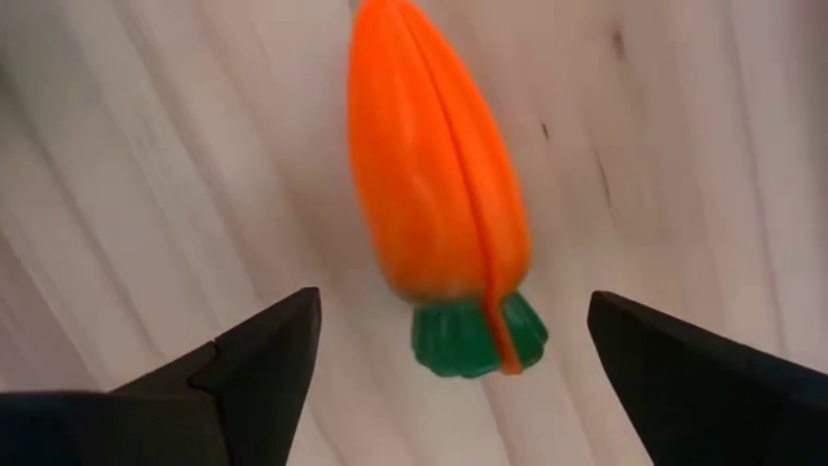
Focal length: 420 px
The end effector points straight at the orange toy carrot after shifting 0.5 cm left and 3.5 cm up.
